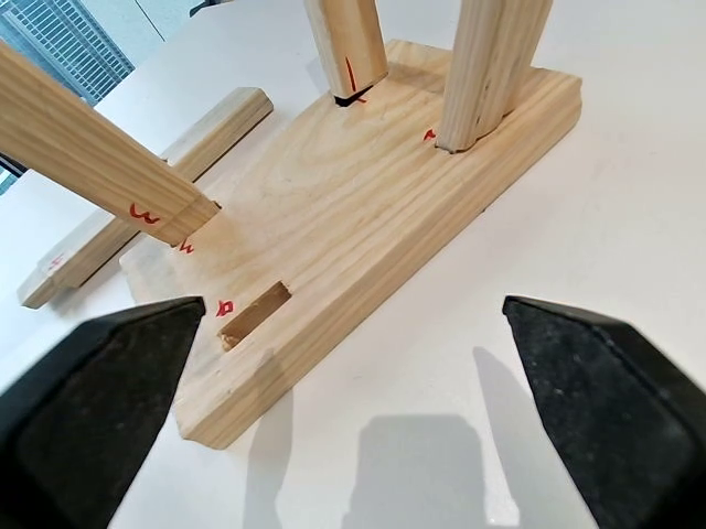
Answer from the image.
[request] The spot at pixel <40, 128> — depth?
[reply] 137 mm
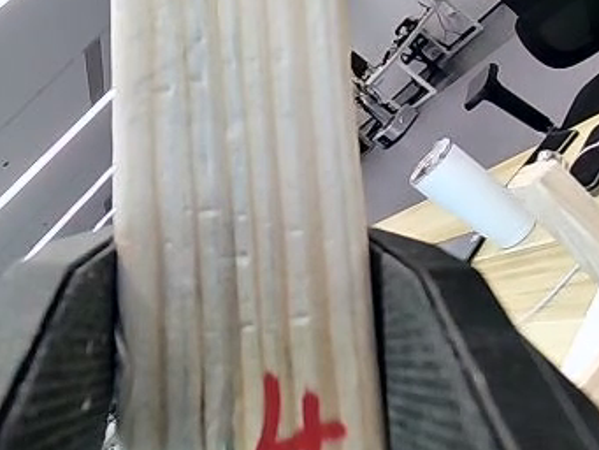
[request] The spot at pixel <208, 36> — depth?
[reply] 88 mm
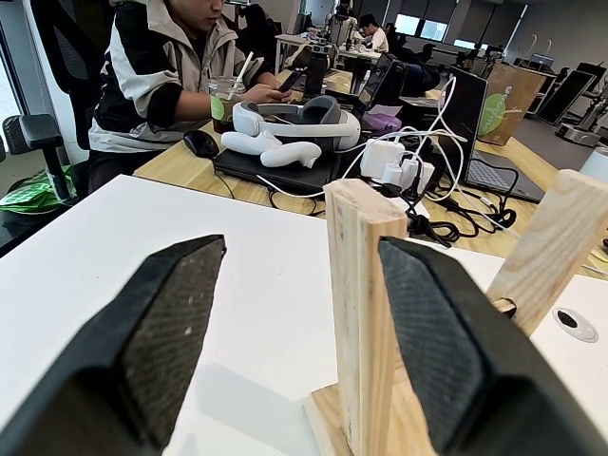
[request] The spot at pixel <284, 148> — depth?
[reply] 587 mm
